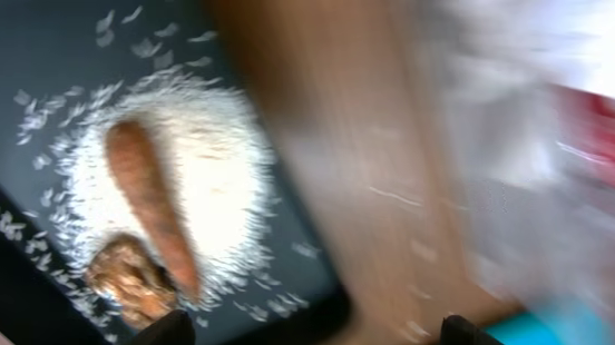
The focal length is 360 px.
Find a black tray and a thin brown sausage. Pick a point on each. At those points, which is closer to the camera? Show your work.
Black tray: pixel (30, 50), depth ≈ 18.5 cm
Thin brown sausage: pixel (134, 165), depth ≈ 20.7 cm
Comparison: 18.5 < 20.7
Answer: black tray
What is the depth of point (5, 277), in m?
0.215
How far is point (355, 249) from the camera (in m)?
0.263
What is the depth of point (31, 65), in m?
0.188
